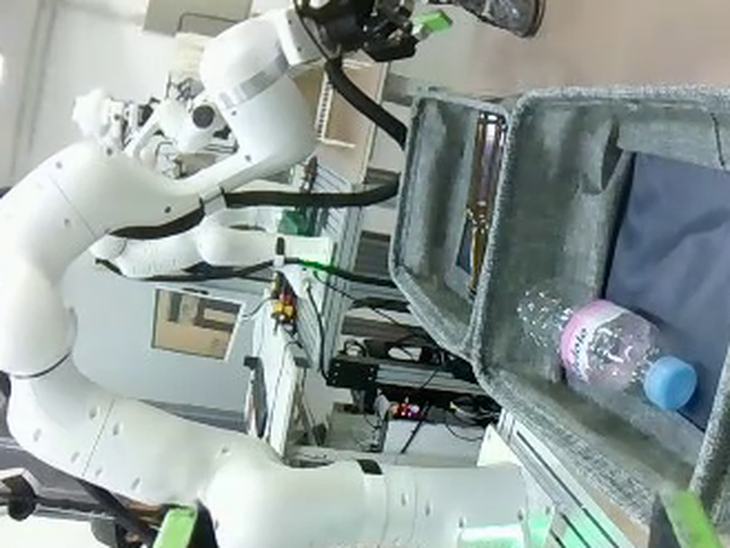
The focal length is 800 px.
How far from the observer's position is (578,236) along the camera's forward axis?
0.605 m

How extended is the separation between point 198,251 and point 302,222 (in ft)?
1.164

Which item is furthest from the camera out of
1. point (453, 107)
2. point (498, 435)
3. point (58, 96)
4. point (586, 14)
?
point (58, 96)

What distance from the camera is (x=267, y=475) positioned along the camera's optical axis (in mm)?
903

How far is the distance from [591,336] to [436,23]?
45.4 cm

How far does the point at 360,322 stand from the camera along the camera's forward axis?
254.6 cm

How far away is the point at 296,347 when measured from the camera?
2.542 m

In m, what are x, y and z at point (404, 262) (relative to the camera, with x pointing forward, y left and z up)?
(0.939, -0.046, 0.013)

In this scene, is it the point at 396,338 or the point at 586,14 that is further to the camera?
the point at 396,338

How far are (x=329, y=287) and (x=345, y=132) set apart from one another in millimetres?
460

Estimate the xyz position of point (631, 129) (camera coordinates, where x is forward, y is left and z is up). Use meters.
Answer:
(0.559, -0.193, 0.106)

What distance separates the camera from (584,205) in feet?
1.964

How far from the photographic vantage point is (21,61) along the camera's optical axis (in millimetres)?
4518

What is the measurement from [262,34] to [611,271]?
50.9 centimetres

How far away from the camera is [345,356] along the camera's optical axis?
2.473 m

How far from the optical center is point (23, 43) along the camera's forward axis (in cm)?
446.9

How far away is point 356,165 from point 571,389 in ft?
5.785

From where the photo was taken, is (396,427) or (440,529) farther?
(396,427)

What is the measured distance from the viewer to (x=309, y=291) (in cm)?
237.5

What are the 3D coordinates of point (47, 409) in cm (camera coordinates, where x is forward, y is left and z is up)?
(79.9, 33.6, -14.0)

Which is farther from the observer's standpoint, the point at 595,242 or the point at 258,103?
the point at 258,103

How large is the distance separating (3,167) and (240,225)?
296.9 centimetres

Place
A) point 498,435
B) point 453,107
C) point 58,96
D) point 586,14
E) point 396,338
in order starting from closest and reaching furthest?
point 586,14
point 453,107
point 498,435
point 396,338
point 58,96
